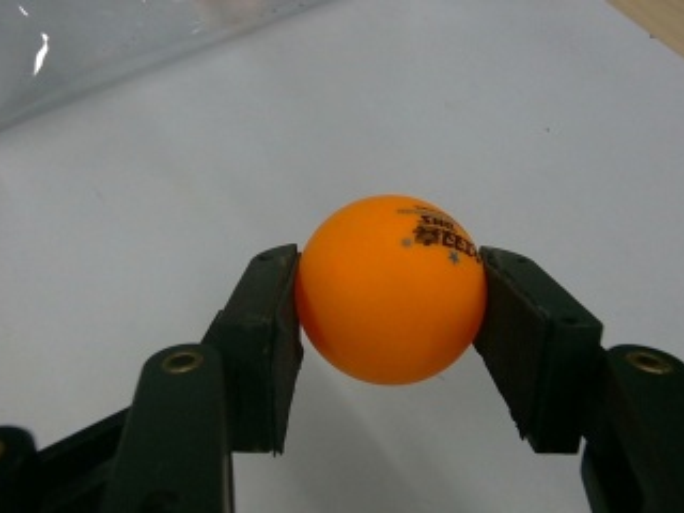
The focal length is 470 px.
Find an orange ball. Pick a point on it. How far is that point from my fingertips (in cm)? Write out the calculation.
Where the fingertips would meet: pixel (386, 283), depth: about 11.2 cm
Orange ball: pixel (390, 283), depth: about 7.9 cm
Forward = object depth - fingertip depth = 7.9 - 11.2 = -3.3 cm
Right of the fingertips: about -0.2 cm
Down from the fingertips: about -0.2 cm
Total distance = sqrt(forward^2 + right^2 + down^2) = sqrt((-3.3)^2 + (-0.2)^2 + (-0.2)^2) = 3.3 cm
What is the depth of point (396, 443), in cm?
15.3
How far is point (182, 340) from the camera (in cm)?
16.0
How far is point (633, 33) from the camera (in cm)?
26.6
